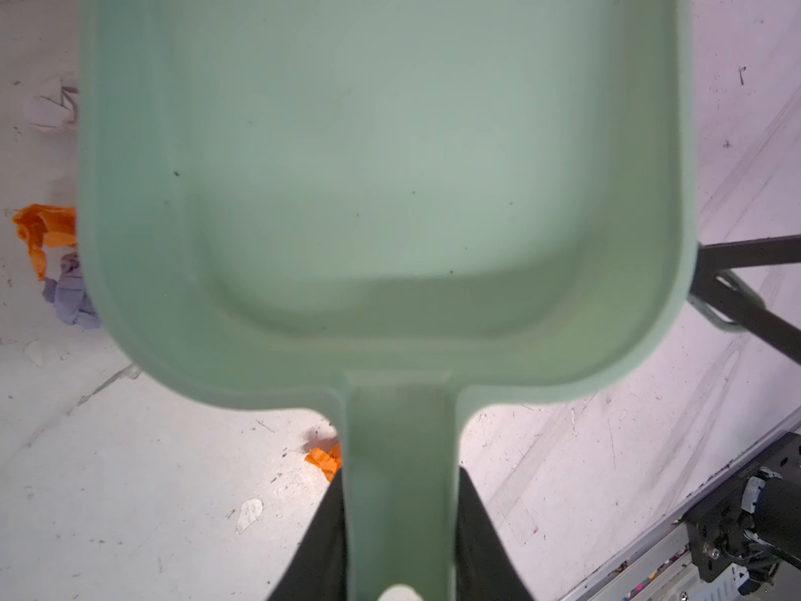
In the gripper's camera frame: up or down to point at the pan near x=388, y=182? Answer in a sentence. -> To face the pan near x=388, y=182 head-on, the arm should shift in its camera frame up.
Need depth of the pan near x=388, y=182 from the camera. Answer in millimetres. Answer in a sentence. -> The distance from the camera to the pan near x=388, y=182 comes out to 95 millimetres.
